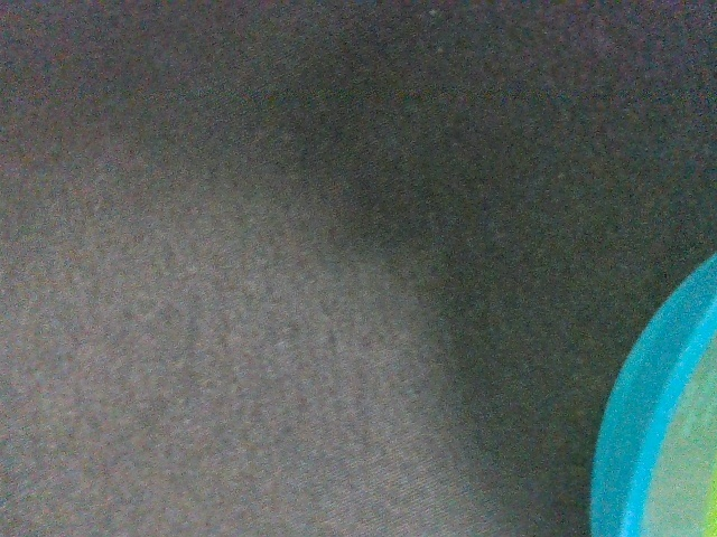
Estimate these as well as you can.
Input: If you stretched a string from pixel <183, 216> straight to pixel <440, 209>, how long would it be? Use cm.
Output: 4.4 cm
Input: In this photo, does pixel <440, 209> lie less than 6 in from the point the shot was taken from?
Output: Yep
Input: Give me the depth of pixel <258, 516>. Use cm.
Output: 11.5 cm
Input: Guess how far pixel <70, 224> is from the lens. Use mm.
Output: 117 mm
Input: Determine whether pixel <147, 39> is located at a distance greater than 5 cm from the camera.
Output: Yep
